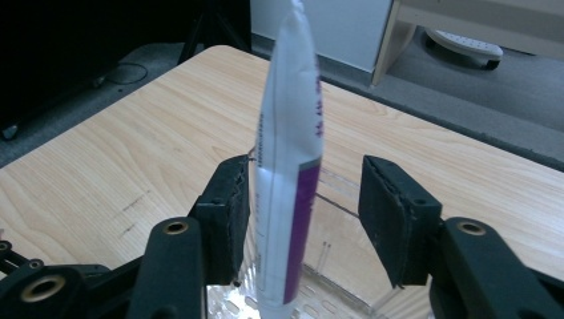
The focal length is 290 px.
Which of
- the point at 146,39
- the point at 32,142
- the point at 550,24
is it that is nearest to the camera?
the point at 550,24

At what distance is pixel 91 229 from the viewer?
0.831 feet

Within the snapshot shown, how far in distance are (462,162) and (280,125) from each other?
10.42 inches

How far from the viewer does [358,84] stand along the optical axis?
1.42 meters

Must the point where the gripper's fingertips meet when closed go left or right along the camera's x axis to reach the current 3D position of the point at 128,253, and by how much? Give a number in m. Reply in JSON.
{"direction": "left", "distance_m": 0.136}

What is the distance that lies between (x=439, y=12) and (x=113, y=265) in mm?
1297

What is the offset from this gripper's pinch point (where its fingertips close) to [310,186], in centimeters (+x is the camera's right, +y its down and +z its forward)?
(0.6, 0.5, 3.5)

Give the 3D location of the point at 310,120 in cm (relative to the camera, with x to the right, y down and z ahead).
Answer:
(1.3, -1.8, 12.8)

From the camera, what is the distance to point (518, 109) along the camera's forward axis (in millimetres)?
1302

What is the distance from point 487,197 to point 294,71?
0.26 meters

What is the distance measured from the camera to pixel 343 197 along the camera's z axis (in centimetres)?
15.5

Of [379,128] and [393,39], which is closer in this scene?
[379,128]

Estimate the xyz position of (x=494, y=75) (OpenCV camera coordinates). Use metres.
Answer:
(1.105, -0.442, 1.482)

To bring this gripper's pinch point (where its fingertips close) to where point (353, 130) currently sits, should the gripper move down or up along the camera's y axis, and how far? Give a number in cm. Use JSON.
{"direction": "up", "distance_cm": 4.3}

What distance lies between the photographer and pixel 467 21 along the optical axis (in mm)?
1054

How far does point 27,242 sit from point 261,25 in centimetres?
153.4

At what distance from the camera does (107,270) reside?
0.21 m

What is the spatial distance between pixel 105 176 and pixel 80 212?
0.141 feet

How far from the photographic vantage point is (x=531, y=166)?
1.005 ft

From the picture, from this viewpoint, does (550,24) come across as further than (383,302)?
Yes

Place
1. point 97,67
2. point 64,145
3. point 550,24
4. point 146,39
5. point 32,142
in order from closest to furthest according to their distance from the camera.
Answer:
point 64,145 → point 550,24 → point 32,142 → point 97,67 → point 146,39

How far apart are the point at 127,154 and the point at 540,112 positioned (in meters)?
1.67

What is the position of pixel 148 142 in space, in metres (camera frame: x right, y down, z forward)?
(-0.149, -0.020, 0.325)

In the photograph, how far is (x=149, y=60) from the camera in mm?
1580

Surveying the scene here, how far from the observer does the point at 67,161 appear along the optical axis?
304 mm

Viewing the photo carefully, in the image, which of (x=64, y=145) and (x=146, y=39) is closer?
(x=64, y=145)

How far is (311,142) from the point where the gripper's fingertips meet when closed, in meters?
0.03
